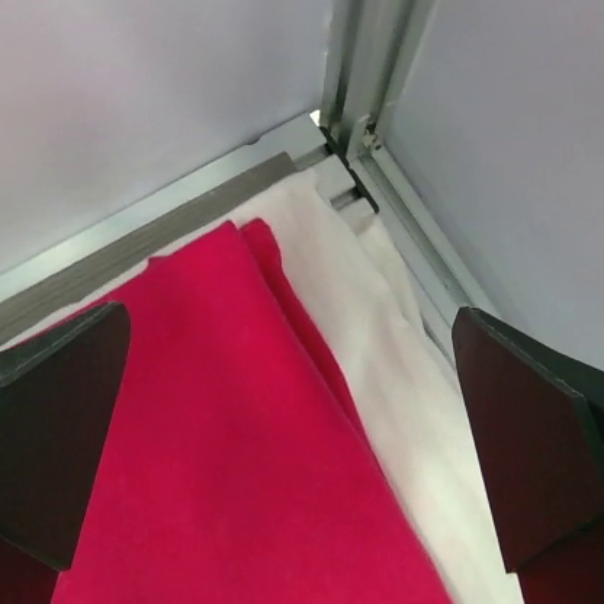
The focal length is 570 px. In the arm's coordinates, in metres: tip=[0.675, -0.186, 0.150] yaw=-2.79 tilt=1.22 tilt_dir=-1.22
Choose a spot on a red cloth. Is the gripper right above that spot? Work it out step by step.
Red cloth: at (241, 488)
Going straight down, the gripper lands at: (288, 376)
Gap right in the picture ≈ -0.019 m
Gap up in the picture ≈ -0.046 m
Picture right, in the arm's axes = (cos(yaw), sin(yaw)) = (cos(-2.79), sin(-2.79)) = (-0.939, -0.344)
Picture up, in the arm's axes = (-sin(yaw), cos(yaw)) = (0.344, -0.939)
Move = gap right * picture right + gap up * picture up = -0.019 * (-0.939, -0.344) + (-0.046) * (0.344, -0.939) = (0.002, 0.050) m
New position = tip + move = (0.675, -0.186) + (0.002, 0.050) = (0.677, -0.136) m
Distance to move = sqrt(0.002^2 + 0.050^2) = 0.050 m
Lined up (within 0.02 m)? 0.050 >= 0.02, so no
